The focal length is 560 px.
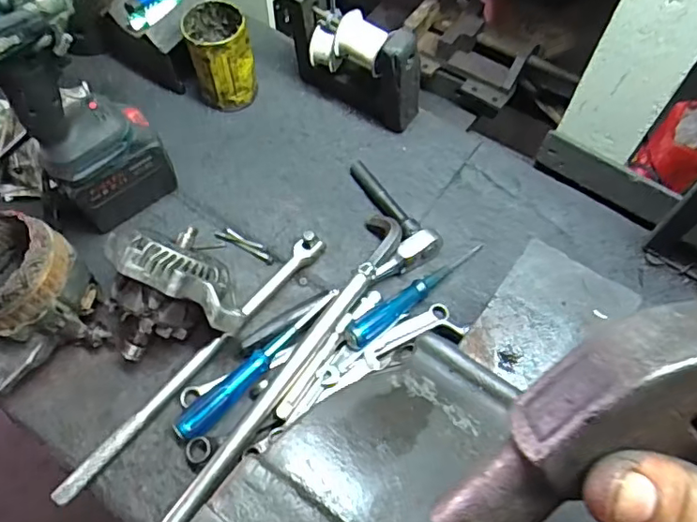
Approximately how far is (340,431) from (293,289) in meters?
0.341

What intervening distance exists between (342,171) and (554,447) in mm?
575

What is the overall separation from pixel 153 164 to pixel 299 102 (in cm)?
22.5

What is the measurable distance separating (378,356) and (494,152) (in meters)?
0.314

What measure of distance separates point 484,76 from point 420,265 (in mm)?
505

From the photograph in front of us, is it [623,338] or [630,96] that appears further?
[630,96]

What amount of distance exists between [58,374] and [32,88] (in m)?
0.281

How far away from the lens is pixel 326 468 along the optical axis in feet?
0.944

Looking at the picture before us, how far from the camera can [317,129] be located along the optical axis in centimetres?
73.7

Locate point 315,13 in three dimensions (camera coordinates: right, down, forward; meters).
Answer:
(-0.039, -0.295, 0.667)

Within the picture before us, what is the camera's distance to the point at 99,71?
0.787 m

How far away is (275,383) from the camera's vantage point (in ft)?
1.778

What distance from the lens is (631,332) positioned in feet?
0.531

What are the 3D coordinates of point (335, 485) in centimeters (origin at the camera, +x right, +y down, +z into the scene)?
(-0.7, 11.2, 28.3)

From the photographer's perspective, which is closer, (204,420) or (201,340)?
(204,420)

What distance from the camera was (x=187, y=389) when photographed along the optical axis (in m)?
0.568

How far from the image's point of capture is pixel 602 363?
6.28 inches

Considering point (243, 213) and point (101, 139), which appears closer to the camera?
point (101, 139)

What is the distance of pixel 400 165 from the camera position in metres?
0.709

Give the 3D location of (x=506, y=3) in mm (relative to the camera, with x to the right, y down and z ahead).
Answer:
(566, -926, 2001)

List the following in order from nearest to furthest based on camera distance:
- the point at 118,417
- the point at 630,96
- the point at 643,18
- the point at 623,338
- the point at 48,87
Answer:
the point at 623,338 → the point at 48,87 → the point at 118,417 → the point at 643,18 → the point at 630,96

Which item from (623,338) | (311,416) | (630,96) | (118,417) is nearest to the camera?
(623,338)

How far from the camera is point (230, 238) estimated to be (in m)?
0.651
